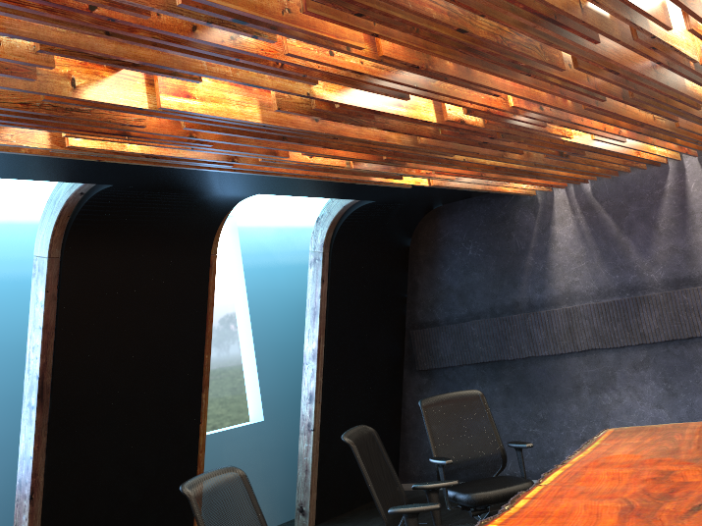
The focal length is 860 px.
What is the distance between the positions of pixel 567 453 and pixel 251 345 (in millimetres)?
3409

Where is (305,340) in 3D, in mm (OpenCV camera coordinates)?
(-469, 776, 9001)

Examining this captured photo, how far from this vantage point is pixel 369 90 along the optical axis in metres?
4.15

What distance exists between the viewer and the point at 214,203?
7078mm

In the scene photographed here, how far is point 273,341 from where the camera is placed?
980 centimetres

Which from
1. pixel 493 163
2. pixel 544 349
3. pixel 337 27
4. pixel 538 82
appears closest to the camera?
pixel 337 27

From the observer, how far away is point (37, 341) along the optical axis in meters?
6.21

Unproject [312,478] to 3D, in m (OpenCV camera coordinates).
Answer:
(-0.40, 2.13, 9.02)

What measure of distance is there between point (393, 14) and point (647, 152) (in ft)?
16.2

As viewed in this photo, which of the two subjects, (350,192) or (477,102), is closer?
(477,102)

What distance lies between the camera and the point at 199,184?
249 inches

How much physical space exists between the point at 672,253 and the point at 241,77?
603 centimetres

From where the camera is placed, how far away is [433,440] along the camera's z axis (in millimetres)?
6892

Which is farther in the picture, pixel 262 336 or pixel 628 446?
pixel 262 336

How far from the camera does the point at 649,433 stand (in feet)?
20.9

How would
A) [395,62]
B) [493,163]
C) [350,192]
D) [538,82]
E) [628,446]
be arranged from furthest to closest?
[350,192] > [493,163] > [628,446] > [538,82] > [395,62]

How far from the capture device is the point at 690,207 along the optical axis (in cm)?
839

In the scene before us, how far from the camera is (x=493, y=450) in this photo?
699 centimetres

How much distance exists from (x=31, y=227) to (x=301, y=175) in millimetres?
2843

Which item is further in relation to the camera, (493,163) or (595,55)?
(493,163)

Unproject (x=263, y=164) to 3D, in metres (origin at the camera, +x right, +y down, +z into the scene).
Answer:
(-0.56, -0.63, 5.47)

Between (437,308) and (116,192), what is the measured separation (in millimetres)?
4815

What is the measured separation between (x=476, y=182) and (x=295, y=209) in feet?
10.9
